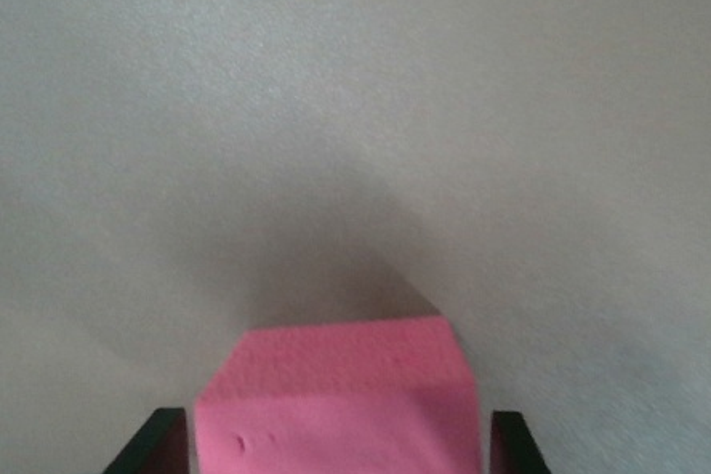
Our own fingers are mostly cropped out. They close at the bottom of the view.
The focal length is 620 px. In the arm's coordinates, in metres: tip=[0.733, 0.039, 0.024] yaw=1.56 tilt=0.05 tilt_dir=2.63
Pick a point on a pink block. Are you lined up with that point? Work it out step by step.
Pink block: pixel (337, 429)
Where the gripper would land: (337, 454)
Gap right in the picture ≈ 0.002 m
Gap up in the picture ≈ 0.019 m
Picture right, in the arm's axes = (cos(yaw), sin(yaw)) = (cos(1.56), sin(1.56)) = (0.011, 1.000)
Picture up, in the arm's axes = (-sin(yaw), cos(yaw)) = (-1.000, 0.011)
Move = gap right × picture right + gap up × picture up = 0.002 × (0.011, 1.000) + 0.019 × (-1.000, 0.011) = (-0.019, 0.002) m
New position = tip + move = (0.733, 0.039) + (-0.019, 0.002) = (0.714, 0.041) m
Distance to move = √((-0.019)² + 0.002²) = 0.019 m
Lined up (within 0.02 m)? 0.019 < 0.02, so yes
